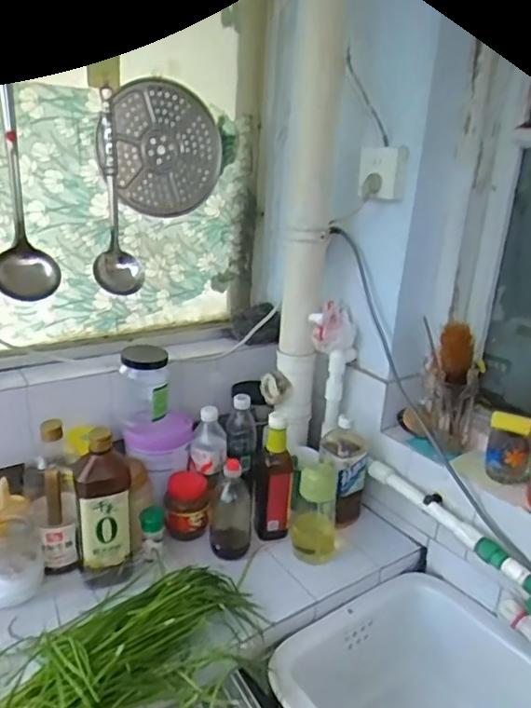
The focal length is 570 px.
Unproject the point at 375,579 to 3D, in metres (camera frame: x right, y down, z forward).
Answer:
(0.196, 0.402, 1.007)

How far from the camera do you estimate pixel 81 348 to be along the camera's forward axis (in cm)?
112.7

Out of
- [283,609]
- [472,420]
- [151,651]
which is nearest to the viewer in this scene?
[151,651]

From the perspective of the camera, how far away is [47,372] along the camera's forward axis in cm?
104.2

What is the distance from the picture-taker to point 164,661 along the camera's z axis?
2.595ft

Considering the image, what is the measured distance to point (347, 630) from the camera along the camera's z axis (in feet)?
3.546

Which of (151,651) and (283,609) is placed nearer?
(151,651)

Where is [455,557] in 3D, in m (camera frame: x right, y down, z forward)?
(0.338, 0.363, 1.011)

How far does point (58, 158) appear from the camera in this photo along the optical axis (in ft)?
3.311

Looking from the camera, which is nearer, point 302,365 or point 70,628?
point 70,628

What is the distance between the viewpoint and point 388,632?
3.438 ft

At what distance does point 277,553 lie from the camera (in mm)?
1023

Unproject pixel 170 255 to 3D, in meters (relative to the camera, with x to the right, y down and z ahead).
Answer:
(-0.201, -0.209, 1.202)

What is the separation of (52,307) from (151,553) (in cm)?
49.3

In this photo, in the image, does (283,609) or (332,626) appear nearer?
(283,609)

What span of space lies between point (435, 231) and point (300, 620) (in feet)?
2.311

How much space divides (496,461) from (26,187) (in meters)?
0.927

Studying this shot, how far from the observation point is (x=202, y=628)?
0.809 metres

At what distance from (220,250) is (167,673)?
0.835 m

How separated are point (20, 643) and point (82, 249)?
0.671 meters

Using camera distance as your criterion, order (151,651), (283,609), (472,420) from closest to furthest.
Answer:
(151,651) < (283,609) < (472,420)

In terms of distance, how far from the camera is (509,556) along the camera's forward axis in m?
0.889

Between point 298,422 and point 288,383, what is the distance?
0.088 meters
